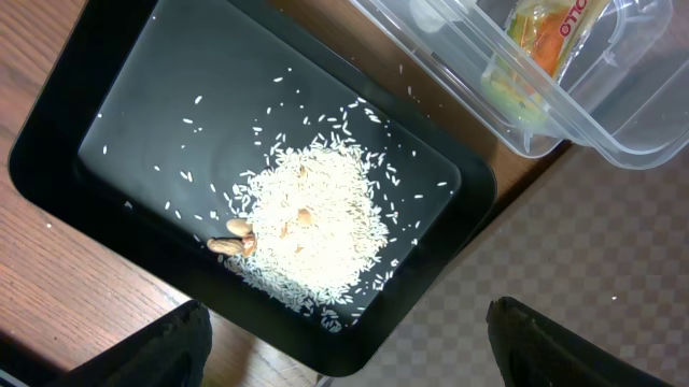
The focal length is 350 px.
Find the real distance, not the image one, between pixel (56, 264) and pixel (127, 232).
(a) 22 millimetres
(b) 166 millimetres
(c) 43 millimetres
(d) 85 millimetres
(d) 85 millimetres
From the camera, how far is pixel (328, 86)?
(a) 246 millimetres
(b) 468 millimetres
(a) 246 millimetres
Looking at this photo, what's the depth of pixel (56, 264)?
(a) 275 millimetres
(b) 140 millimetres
(a) 275 millimetres
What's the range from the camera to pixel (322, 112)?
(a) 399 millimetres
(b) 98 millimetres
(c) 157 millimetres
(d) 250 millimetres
(d) 250 millimetres
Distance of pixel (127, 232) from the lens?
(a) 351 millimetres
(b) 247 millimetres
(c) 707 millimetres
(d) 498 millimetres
(b) 247 millimetres
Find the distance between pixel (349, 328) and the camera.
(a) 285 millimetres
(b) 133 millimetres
(a) 285 millimetres
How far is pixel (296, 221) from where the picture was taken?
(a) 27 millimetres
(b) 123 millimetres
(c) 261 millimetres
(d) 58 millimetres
(c) 261 millimetres
